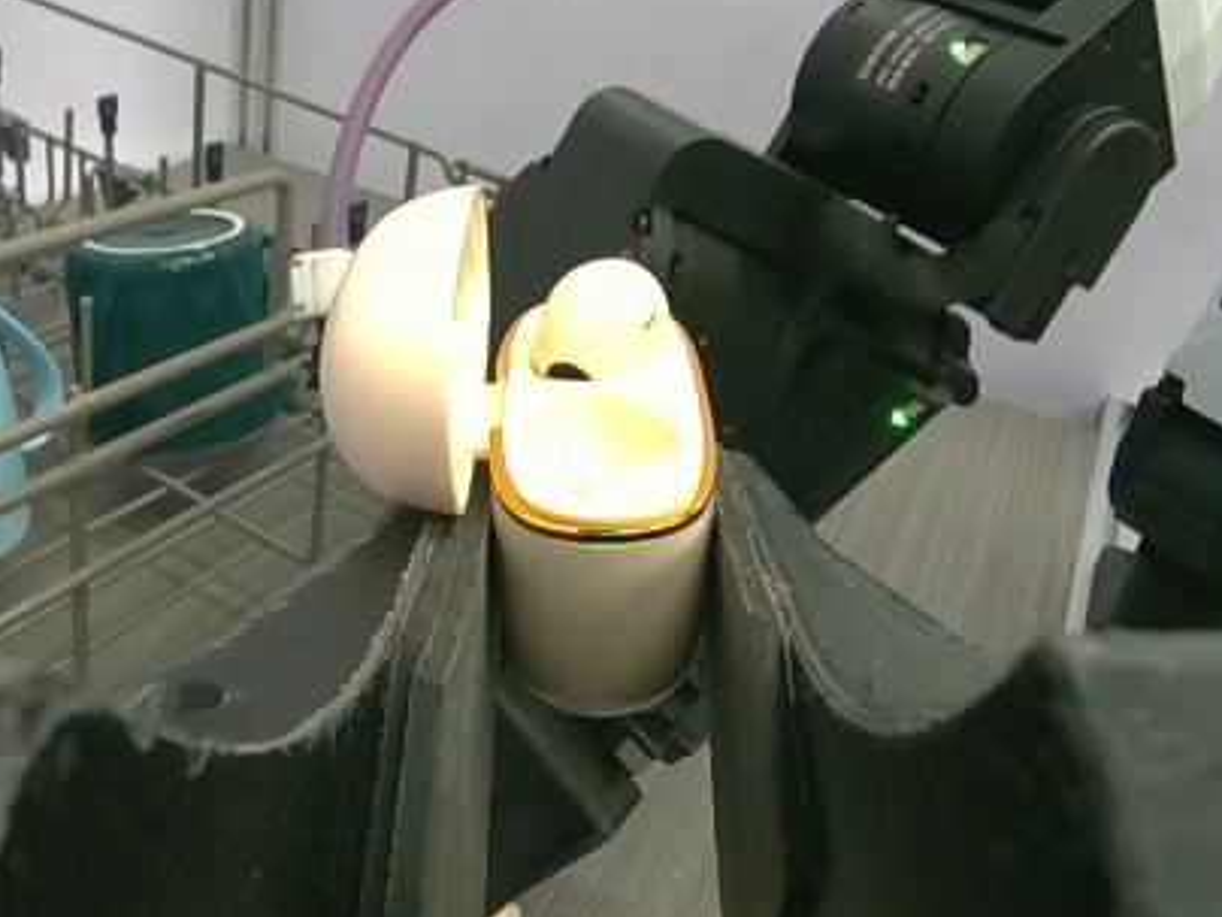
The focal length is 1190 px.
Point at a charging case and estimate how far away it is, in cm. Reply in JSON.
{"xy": [588, 419], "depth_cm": 11.4}
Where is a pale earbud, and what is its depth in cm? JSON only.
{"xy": [609, 322], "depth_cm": 12.6}
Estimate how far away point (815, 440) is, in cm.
27.8
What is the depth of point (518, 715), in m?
0.301
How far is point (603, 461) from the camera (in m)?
0.111
